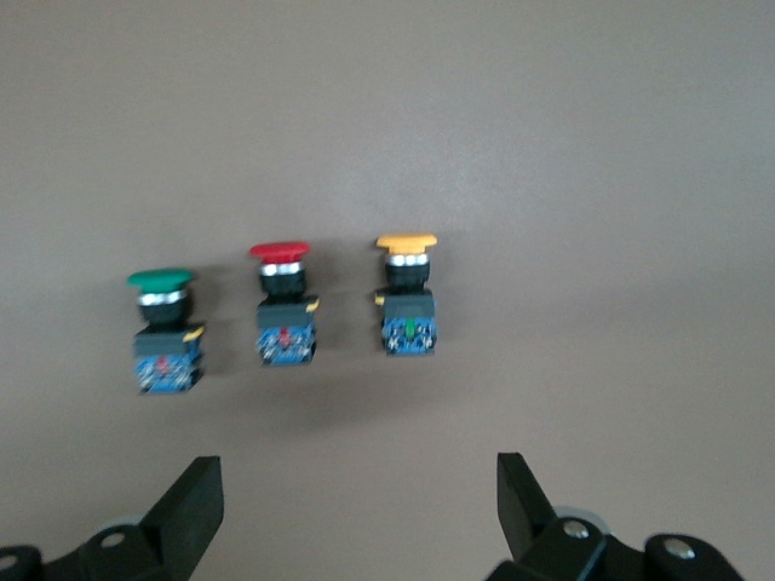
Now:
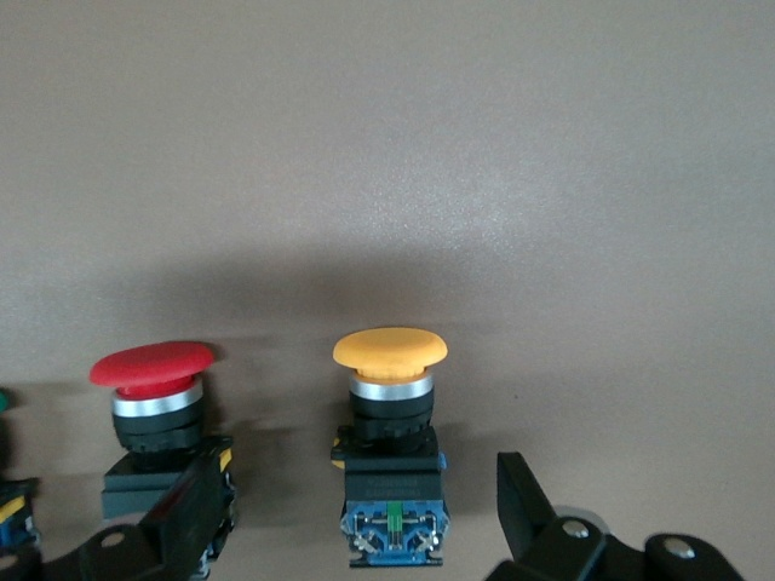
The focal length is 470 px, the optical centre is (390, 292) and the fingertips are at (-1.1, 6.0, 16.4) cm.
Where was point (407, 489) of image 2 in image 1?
[417, 311]
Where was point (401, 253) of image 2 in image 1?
[411, 192]
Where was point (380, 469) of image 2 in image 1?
[402, 301]
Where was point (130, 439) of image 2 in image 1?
[270, 287]
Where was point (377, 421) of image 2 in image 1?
[400, 276]
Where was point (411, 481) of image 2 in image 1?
[418, 307]
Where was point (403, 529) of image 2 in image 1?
[414, 334]
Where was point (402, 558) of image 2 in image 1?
[413, 351]
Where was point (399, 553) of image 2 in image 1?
[411, 348]
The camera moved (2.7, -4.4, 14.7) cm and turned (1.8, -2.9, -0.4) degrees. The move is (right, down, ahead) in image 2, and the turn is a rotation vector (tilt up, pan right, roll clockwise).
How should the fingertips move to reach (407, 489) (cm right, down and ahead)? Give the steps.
Match in image 1: (417, 311)
Lens distortion: small
Without the rotation = (417, 311) rotated by (-1.8, 2.9, 0.4) degrees = (441, 326)
Disparity in y = 326 - 489 = -163 px
Pixels from centre = 326 - 292 = 34 px
Depth = (focal length * move down - pixels from centre * move ahead) / disparity = (470 * (-4.4) - 34 * 14.7) / (-163) = (-2068 - 499.8) / (-163) = -2567.8 / (-163) = 15.8 cm
Right of the camera = (x - centre x) * depth / focal length = (407 - 390) * 15.8 / 470 = 0.6 cm
Down from the camera = (y - centre y) * depth / focal length = (489 - 292) * 15.8 / 470 = 6.6 cm
From the fingertips = (right, down, depth) - fingertips = (0.6, 6.6, 15.8) - (-1.1, 6.0, 16.4) = (1.7, 0.6, -0.6) cm
If I closed now, would that point be between the fingertips? yes
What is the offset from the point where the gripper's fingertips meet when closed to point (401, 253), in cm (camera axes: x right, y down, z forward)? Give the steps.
Match in image 1: (411, 192)
Lens distortion: small
Without the rotation = (411, 192) rotated by (-1.8, 2.9, 0.4) degrees = (435, 207)
Disparity in y = 207 - 253 = -46 px
Pixels from centre = 207 - 292 = -85 px
Depth = (focal length * move down - pixels from centre * move ahead) / disparity = (470 * (-4.4) - (-85) * 14.7) / (-46) = (-2068 - (-1249.5)) / (-46) = -818.5 / (-46) = 17.8 cm
Right of the camera = (x - centre x) * depth / focal length = (401 - 390) * 17.8 / 470 = 0.4 cm
Down from the camera = (y - centre y) * depth / focal length = (253 - 292) * 17.8 / 470 = -1.5 cm
From the fingertips = (right, down, depth) - fingertips = (0.4, -1.5, 17.8) - (-1.1, 6.0, 16.4) = (1.5, -7.5, 1.4) cm
If I closed now, would that point be between the fingertips? no
